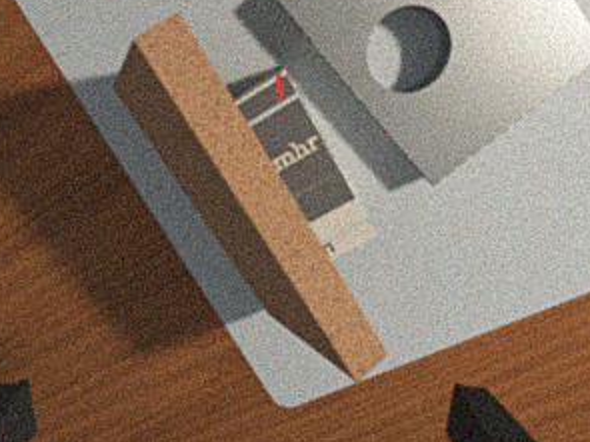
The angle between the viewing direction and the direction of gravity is 21°.
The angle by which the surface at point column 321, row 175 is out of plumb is 90°.
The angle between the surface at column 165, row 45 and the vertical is 63°.
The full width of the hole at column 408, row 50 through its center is 3.7 centimetres.
